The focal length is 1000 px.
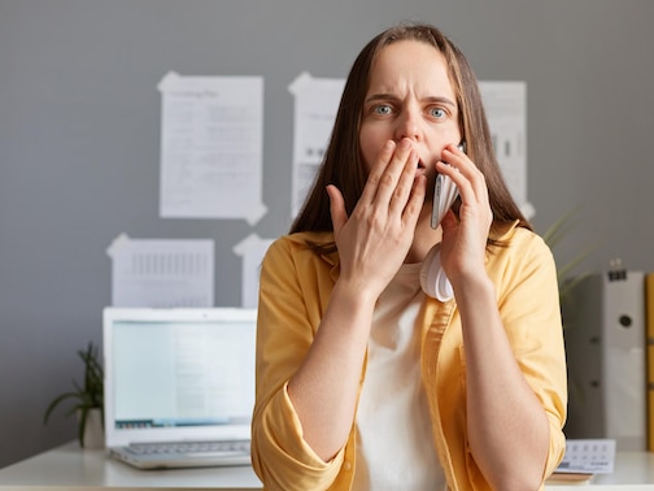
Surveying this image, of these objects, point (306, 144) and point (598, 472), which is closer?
point (598, 472)

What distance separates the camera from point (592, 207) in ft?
7.11

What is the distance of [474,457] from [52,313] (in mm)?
1357

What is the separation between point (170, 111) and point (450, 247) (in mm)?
1246

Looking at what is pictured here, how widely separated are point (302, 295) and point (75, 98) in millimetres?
1239

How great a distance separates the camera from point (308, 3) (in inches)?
86.6

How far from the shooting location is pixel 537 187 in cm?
217

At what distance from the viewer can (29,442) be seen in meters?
2.17

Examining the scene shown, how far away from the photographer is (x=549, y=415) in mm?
1056

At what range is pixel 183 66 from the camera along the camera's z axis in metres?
2.19

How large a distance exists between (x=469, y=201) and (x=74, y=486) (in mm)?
797

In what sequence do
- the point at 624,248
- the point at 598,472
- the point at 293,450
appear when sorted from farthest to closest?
the point at 624,248, the point at 598,472, the point at 293,450

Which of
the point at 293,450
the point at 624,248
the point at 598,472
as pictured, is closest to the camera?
the point at 293,450

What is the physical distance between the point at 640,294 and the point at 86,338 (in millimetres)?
1151

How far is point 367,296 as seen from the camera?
105 cm

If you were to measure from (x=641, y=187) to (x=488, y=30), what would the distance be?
479mm

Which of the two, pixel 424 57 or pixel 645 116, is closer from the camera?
pixel 424 57

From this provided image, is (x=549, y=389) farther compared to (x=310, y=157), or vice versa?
(x=310, y=157)

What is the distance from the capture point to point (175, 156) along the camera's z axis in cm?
218

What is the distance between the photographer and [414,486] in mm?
1070

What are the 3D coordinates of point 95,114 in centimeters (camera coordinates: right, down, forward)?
(-51, -28, 220)

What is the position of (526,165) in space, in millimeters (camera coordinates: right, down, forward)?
(434, -174, 2171)

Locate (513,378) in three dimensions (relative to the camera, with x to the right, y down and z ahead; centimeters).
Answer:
(19, 13, 101)
